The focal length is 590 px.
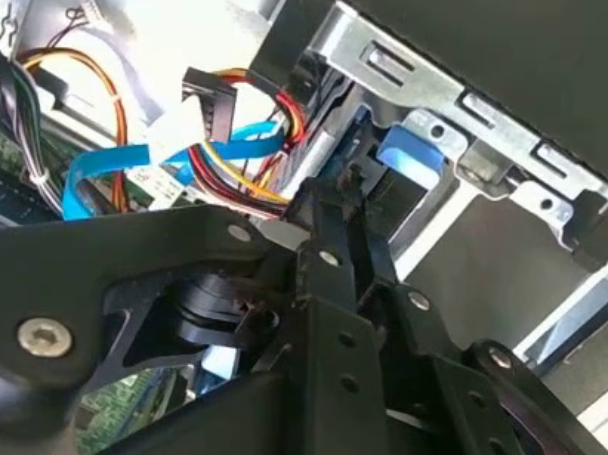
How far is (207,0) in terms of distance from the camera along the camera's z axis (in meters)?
0.290

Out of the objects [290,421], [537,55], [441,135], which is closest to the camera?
[290,421]

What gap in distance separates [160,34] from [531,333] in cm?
22.8

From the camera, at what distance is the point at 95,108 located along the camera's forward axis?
313mm

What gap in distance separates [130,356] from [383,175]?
88 millimetres

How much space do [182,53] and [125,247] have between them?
0.231 m

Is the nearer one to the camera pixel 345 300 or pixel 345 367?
pixel 345 367

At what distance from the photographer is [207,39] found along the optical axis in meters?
0.298

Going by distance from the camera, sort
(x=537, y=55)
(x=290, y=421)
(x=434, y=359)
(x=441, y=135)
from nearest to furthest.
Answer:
(x=290, y=421) < (x=434, y=359) < (x=537, y=55) < (x=441, y=135)

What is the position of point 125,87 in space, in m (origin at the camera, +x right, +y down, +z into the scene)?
(-0.094, -0.073, 0.310)

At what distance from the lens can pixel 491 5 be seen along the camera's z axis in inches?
4.73

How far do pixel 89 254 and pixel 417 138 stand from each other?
0.307 feet

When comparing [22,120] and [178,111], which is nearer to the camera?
[178,111]

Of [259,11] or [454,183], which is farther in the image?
[454,183]

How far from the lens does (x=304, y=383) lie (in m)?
0.078

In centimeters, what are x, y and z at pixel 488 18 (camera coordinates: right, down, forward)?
(3.7, -4.2, 12.1)

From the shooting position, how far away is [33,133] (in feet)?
0.777

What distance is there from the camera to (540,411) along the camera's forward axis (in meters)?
0.106

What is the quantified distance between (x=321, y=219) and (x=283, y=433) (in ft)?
0.226

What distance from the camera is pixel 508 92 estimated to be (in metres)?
0.128

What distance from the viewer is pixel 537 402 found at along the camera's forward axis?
0.109 metres

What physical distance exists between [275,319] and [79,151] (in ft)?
0.821

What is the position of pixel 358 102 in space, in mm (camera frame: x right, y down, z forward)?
(15, -34, 164)
